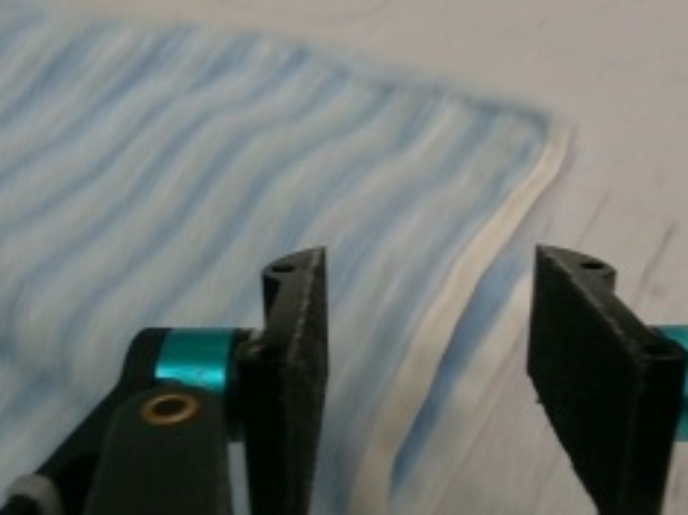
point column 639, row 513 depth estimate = 7.5 centimeters
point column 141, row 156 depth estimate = 21.3 centimeters
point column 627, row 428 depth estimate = 7.3 centimeters
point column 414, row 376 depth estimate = 15.5 centimeters
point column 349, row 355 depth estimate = 16.1 centimeters
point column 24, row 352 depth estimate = 17.1 centimeters
